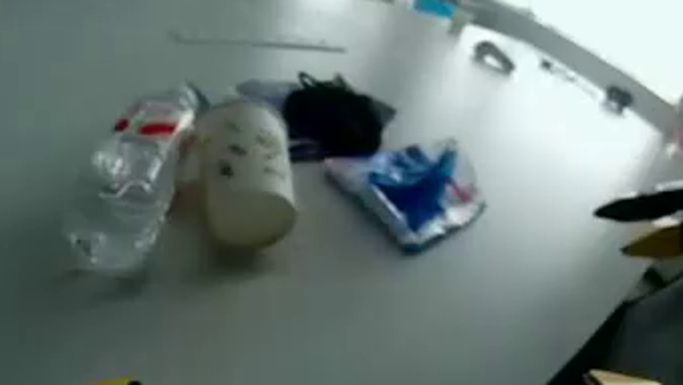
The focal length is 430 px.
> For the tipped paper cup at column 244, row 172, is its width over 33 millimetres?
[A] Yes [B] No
A
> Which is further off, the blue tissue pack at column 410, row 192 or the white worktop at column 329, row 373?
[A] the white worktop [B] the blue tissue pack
B
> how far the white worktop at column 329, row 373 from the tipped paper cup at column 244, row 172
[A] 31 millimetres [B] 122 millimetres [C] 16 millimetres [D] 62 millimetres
B
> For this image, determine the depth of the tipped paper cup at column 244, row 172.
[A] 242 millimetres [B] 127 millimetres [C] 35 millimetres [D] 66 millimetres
A
